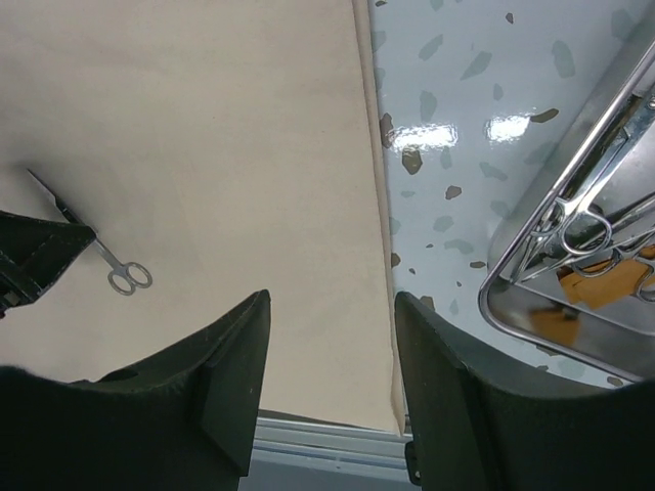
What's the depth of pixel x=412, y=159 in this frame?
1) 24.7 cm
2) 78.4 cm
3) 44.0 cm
1
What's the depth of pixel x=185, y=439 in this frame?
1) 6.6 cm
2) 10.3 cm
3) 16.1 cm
1
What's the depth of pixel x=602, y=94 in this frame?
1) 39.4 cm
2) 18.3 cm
2
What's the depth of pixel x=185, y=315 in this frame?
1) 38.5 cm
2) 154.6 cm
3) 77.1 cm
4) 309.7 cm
1
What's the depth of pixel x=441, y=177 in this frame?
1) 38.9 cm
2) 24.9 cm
2
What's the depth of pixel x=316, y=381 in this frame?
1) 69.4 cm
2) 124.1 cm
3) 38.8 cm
3
